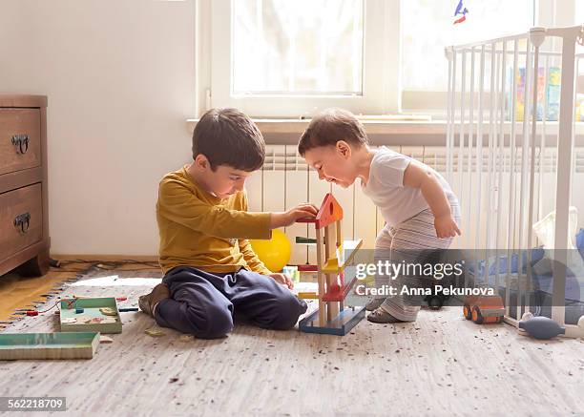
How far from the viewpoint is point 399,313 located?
2.10 meters

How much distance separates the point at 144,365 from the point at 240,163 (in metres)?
0.59

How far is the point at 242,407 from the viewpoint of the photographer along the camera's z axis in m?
1.47

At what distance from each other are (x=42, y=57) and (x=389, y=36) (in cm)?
127

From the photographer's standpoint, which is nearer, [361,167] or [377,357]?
[377,357]

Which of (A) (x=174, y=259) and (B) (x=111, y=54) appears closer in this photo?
(A) (x=174, y=259)

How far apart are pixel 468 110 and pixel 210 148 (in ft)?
4.47

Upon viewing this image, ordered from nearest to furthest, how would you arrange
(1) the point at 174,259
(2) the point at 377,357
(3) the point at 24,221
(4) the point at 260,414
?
(4) the point at 260,414, (2) the point at 377,357, (1) the point at 174,259, (3) the point at 24,221

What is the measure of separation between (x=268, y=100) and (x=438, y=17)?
0.70m

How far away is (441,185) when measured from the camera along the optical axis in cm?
209

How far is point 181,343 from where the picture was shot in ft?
6.20

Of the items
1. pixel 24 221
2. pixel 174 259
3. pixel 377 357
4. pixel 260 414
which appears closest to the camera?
pixel 260 414

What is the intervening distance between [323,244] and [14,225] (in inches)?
43.2

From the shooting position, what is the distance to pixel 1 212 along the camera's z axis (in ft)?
8.19

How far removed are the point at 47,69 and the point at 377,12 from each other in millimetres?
1218

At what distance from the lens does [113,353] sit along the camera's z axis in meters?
1.80

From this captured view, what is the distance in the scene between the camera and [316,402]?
1499mm

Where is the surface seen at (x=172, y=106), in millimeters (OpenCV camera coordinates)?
(-435, -371, 2965)

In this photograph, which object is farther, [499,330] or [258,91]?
[258,91]

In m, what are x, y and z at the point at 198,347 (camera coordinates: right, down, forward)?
(-0.21, 0.32, 1.85)

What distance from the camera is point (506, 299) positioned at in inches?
83.2

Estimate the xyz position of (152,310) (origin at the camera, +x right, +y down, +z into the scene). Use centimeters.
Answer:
(-36, 27, 212)

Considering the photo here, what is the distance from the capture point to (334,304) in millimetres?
2070
